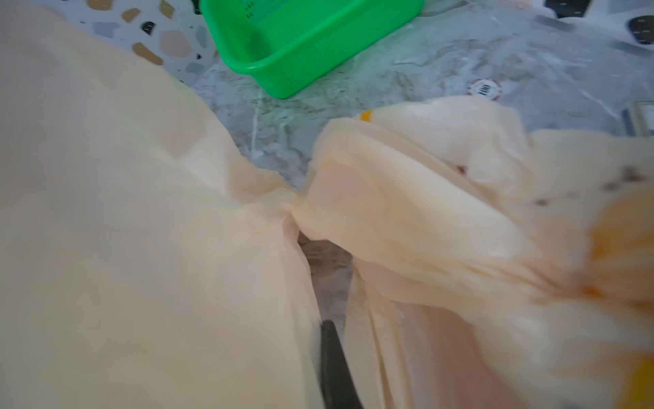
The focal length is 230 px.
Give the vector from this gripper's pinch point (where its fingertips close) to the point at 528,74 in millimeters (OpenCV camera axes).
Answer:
(287, -218, 223)

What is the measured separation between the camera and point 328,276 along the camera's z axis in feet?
0.957

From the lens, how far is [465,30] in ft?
1.207

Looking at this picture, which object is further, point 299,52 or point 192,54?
point 192,54

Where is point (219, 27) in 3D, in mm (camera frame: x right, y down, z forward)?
(-168, -267, 373)

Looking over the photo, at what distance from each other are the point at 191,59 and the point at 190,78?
0.040 metres

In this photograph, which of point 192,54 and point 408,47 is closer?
point 408,47

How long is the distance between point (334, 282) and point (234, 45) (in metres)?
0.389

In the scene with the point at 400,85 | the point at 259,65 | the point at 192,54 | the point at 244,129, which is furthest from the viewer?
the point at 192,54

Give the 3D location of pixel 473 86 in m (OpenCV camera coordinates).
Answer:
(0.219, -0.157, 0.331)

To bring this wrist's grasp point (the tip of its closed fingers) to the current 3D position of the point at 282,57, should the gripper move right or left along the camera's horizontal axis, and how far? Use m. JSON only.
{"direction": "left", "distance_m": 0.054}

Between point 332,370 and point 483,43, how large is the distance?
18.35 inches

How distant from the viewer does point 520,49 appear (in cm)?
33.3

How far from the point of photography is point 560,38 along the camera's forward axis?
32.6cm

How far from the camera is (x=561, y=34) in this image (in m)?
0.328

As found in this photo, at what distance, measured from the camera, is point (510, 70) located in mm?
327

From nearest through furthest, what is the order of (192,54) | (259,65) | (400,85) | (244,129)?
(259,65) < (400,85) < (244,129) < (192,54)

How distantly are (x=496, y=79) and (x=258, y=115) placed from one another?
0.375 meters

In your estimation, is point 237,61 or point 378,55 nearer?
point 237,61

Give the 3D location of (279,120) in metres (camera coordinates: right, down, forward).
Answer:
(-0.074, -0.133, 0.397)

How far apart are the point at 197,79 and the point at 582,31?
0.660 meters

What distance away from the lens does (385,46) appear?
15.57 inches

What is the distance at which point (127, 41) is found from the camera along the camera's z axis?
44.5cm

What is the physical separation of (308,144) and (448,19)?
307 mm

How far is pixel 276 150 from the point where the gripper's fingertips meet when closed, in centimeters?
32.2

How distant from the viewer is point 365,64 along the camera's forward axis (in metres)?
0.392
